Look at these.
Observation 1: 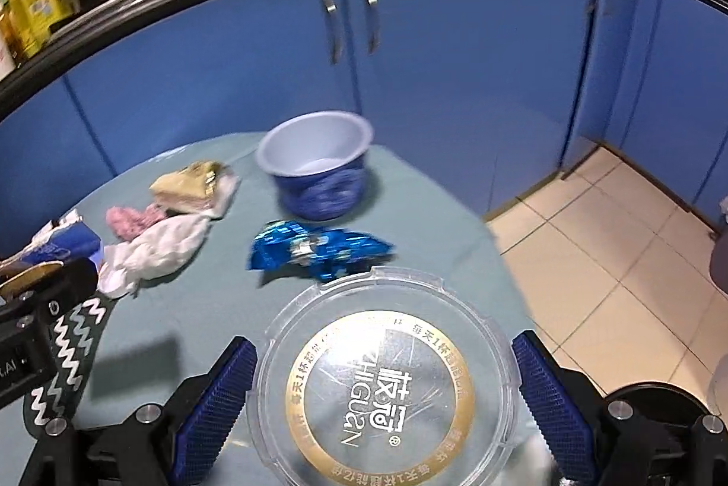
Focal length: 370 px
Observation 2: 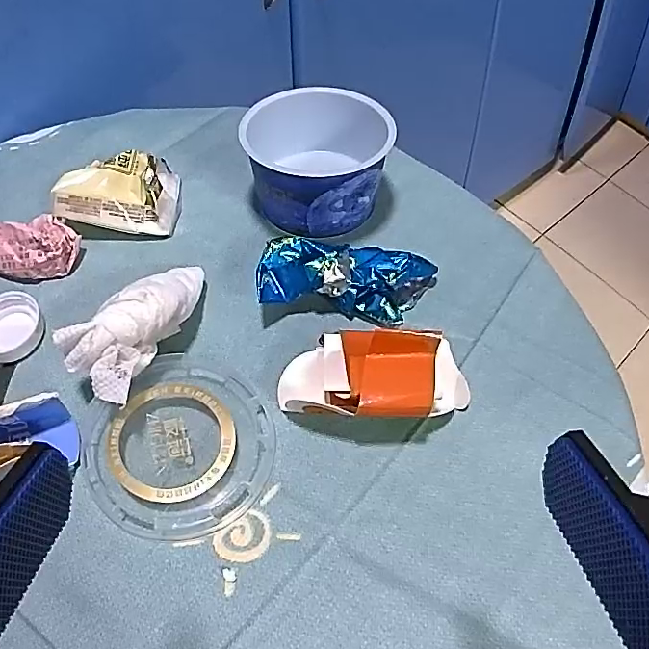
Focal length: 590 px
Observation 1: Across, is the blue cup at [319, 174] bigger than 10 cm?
No.
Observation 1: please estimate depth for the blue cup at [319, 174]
23.6 cm.
